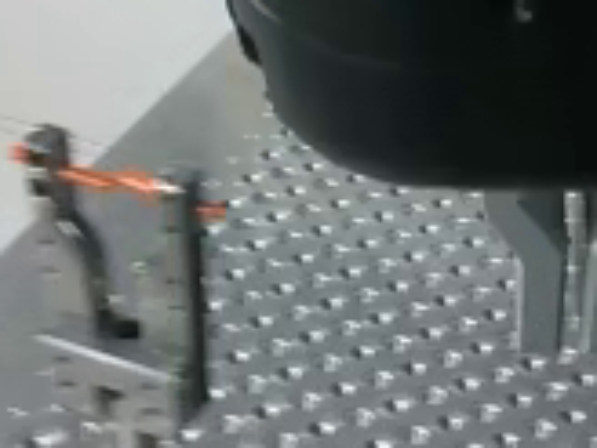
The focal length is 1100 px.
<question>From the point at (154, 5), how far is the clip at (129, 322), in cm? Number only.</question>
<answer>123.2</answer>
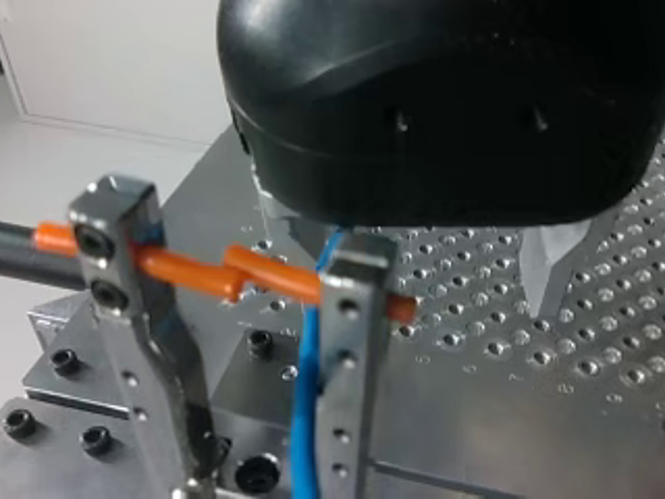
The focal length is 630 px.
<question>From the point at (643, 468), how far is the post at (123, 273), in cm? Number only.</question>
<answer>22.9</answer>
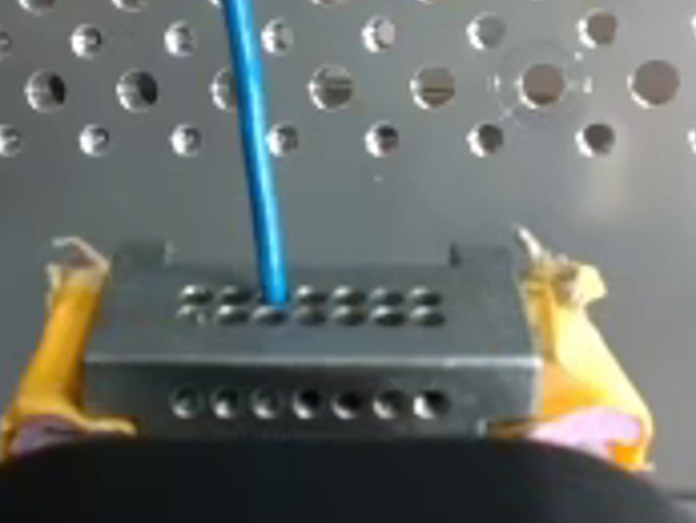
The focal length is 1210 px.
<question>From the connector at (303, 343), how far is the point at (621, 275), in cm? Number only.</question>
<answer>15.1</answer>
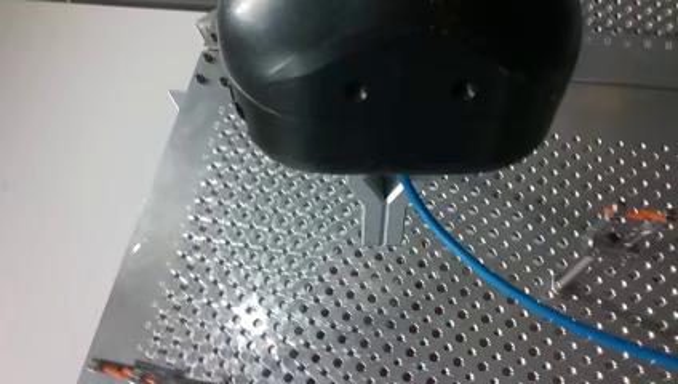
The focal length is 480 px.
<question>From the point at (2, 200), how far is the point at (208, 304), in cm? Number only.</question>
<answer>28.3</answer>
